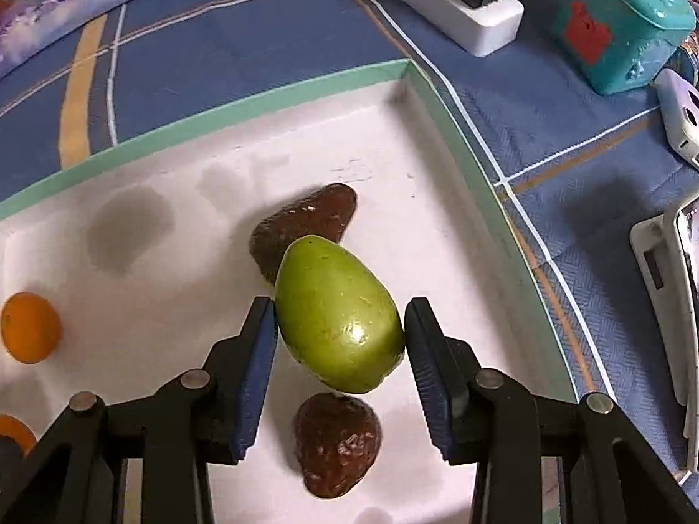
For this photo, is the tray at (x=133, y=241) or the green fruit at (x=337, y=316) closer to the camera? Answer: The green fruit, by the look of it.
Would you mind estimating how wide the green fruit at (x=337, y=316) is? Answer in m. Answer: 0.047 m wide.
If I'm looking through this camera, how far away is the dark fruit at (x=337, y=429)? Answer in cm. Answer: 11.8 cm from the camera.
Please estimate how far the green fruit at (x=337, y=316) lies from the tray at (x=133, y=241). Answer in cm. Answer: Around 13.7 cm.
